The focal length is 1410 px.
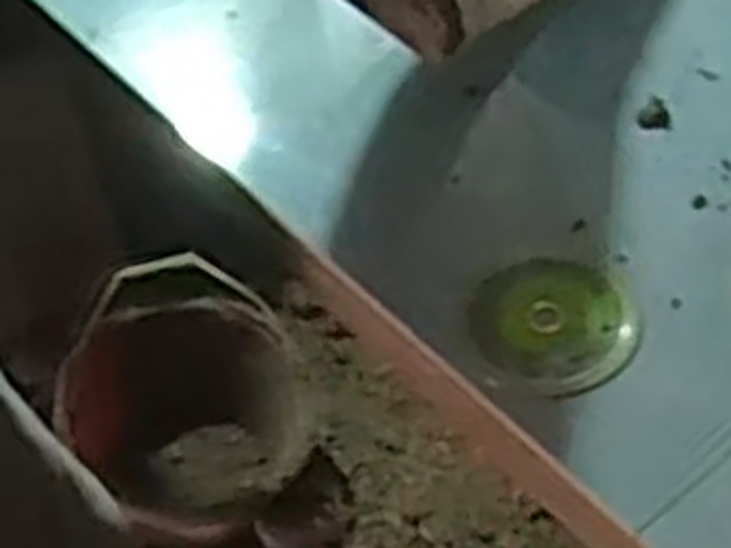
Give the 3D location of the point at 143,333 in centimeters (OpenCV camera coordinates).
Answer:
(-26.0, 7.2, 172.8)

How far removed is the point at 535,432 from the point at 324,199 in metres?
0.22

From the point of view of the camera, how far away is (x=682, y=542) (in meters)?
0.69

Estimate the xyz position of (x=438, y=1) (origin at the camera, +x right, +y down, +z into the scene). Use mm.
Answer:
(104, -373, 1949)

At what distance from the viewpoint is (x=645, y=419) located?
2.423 ft

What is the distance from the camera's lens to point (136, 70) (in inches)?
39.22

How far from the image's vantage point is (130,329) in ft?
5.64

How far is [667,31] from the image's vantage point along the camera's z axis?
93.8cm

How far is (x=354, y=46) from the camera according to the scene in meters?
0.96

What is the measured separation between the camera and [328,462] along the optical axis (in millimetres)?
1685

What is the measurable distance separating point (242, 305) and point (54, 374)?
0.743 ft

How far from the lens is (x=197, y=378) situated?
174.2 centimetres

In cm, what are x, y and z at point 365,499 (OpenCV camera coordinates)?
(0.2, 26.6, 166.3)

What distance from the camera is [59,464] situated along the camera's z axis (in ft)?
3.28
